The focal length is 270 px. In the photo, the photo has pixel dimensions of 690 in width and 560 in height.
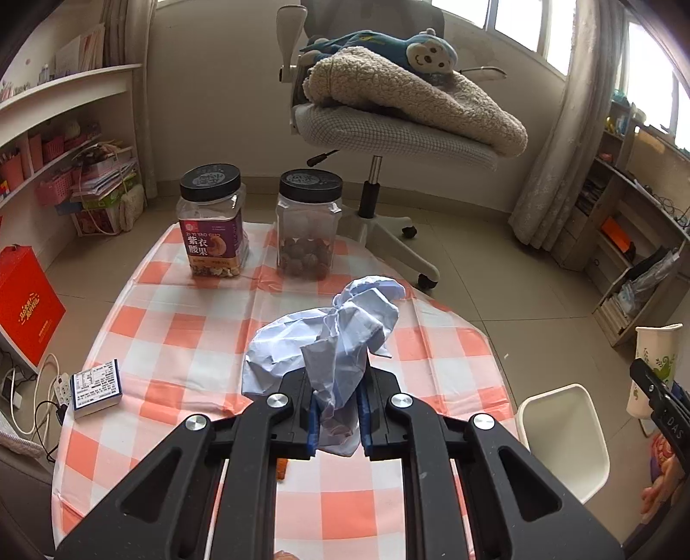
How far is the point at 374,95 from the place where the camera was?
1.258 feet

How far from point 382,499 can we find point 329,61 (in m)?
0.637

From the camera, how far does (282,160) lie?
111.5cm

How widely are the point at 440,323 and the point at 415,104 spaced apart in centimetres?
39.3

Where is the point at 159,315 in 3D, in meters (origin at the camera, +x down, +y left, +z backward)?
(0.046, 0.273, -0.335)

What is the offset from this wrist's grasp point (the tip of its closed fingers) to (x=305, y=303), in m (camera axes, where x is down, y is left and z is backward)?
(-0.007, 0.051, -0.263)

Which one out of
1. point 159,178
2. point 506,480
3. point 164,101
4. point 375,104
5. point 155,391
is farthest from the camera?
point 159,178

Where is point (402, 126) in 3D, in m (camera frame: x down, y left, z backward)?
(-0.285, -0.113, -0.407)

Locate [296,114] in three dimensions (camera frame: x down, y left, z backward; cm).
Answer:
(-36.3, 9.2, -47.5)

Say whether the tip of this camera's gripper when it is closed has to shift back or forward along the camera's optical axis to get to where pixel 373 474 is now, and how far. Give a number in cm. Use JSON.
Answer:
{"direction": "forward", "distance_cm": 9.9}

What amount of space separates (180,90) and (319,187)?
1089 mm

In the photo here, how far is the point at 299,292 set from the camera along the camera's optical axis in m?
0.408

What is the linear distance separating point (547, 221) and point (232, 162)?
1.626 m

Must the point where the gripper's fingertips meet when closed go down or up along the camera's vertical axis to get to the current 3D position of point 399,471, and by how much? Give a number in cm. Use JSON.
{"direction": "down", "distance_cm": 16.9}

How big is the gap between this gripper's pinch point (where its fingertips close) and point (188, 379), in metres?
0.252

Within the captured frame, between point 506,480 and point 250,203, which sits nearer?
point 506,480

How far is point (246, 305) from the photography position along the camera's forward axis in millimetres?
376

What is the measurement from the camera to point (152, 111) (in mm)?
802

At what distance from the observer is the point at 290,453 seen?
0.064m

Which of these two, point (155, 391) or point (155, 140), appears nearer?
point (155, 391)

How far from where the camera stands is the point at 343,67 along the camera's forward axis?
13.46 inches

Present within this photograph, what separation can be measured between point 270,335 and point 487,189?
5.028 feet

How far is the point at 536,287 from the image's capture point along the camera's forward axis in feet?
3.227

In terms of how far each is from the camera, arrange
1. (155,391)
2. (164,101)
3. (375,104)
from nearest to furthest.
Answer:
(155,391)
(375,104)
(164,101)

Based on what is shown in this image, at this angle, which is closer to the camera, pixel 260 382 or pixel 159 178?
pixel 260 382

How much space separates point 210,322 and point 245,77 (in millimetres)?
1061

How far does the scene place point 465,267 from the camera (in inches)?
39.19
